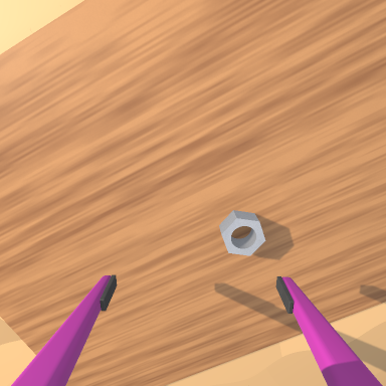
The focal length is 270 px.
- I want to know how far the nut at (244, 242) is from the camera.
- approx. 18.8 centimetres
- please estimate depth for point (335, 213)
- approx. 19.0 centimetres
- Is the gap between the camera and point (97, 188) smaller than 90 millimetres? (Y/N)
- N
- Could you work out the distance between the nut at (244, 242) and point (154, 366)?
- approx. 14.0 centimetres
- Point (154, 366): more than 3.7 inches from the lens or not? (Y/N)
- Y
